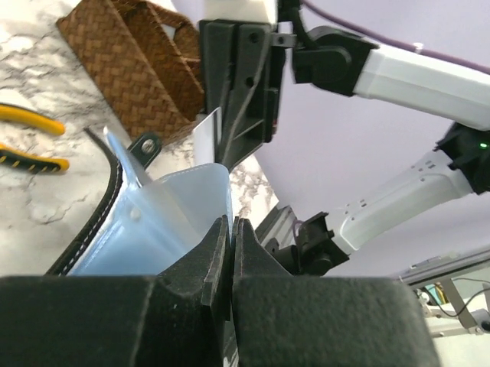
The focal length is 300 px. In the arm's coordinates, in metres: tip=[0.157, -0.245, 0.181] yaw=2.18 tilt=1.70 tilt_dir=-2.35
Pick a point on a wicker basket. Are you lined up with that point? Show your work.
Wicker basket: at (143, 70)
Where the gripper would land if it went straight down: (40, 324)
Offset right in the image ≈ -0.069 m (as if seen from straight overhead; perspective puts the point's pixel right of the landing spot)
Offset up in the image ≈ 0.253 m
Image right, in the arm's axes = (cos(yaw), sin(yaw)) = (cos(2.18), sin(2.18)) = (-0.572, 0.820)
Image up, in the arm's axes = (-sin(yaw), cos(yaw)) = (-0.820, -0.572)
Move = offset right × image right + offset up × image up = -0.069 × (-0.572, 0.820) + 0.253 × (-0.820, -0.572) = (-0.168, -0.201) m
Target = tip + move = (0.157, -0.245) + (-0.168, -0.201) = (-0.011, -0.446) m
Distance to move = √((-0.168)² + (-0.201)²) = 0.262 m
Lined up (within 0.02 m)? 0.262 ≥ 0.02, so no
